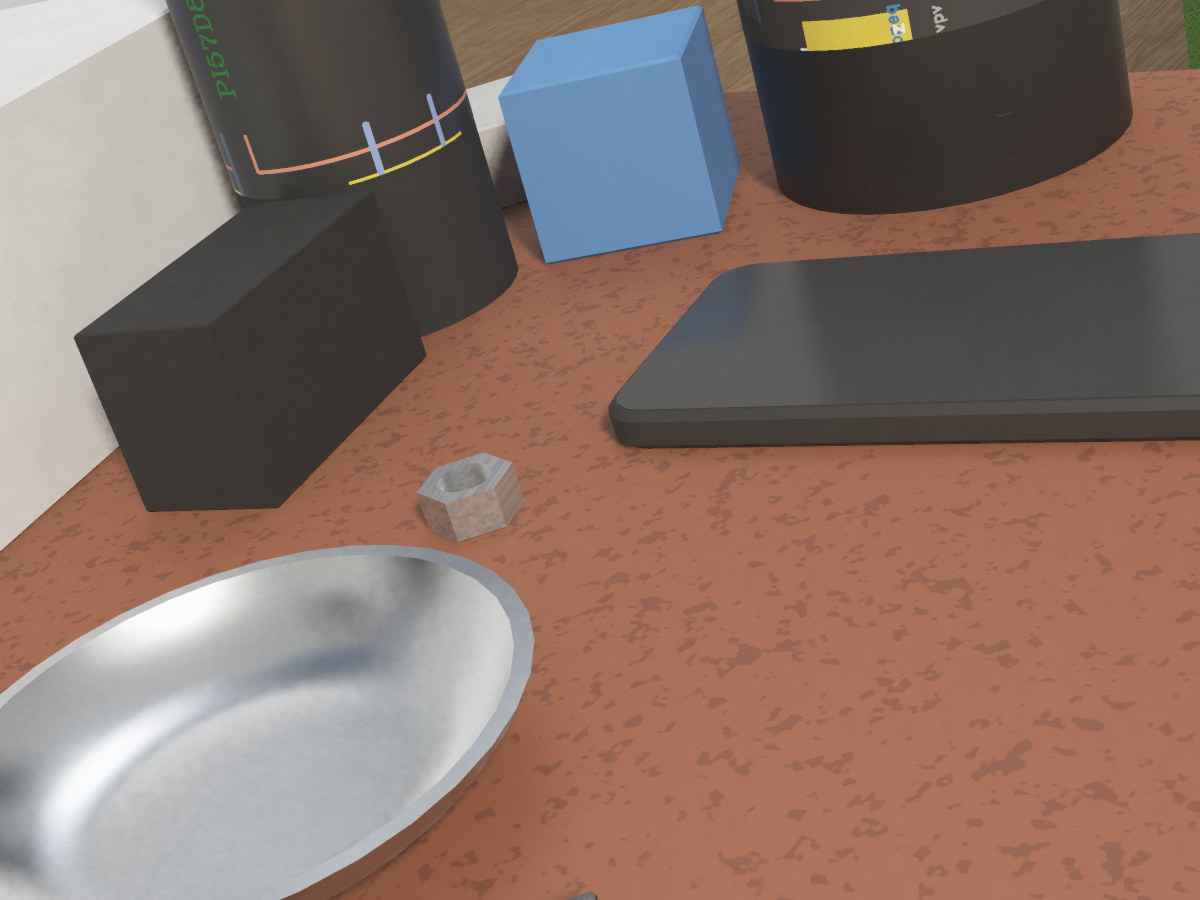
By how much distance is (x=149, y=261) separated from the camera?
0.423 metres

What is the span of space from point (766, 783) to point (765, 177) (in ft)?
0.814

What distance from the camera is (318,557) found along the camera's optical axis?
0.298m

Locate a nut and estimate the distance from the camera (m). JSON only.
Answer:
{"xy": [471, 497], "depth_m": 0.324}

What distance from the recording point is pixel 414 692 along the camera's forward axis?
27.8 cm

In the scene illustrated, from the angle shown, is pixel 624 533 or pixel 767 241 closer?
pixel 624 533

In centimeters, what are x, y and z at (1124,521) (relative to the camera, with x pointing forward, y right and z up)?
(27.8, 8.1, -1.1)

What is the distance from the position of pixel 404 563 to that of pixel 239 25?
15.8 centimetres

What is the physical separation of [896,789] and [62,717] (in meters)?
0.133

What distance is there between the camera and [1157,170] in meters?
0.399

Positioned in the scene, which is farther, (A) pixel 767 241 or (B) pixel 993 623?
(A) pixel 767 241

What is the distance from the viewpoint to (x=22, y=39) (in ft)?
1.477

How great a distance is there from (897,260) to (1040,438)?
7.7 centimetres

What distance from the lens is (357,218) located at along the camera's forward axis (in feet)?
1.276

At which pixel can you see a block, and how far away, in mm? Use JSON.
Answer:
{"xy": [254, 353], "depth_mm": 355}

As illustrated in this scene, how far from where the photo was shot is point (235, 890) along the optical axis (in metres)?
0.246

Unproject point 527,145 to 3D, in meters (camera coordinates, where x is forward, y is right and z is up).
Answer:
(0.431, -0.017, 0.073)

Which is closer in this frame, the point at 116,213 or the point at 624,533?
the point at 624,533

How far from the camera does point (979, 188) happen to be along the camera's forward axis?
40.9 centimetres
